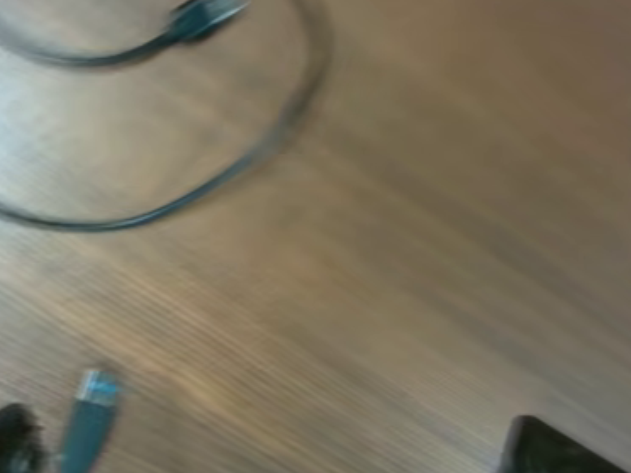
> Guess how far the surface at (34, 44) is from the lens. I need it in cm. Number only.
22.0
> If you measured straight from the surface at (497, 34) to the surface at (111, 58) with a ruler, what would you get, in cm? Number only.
19.9
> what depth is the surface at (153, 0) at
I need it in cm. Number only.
23.8
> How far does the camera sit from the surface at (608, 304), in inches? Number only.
12.4
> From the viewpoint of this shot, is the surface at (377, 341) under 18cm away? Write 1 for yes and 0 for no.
0
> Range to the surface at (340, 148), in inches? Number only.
10.4
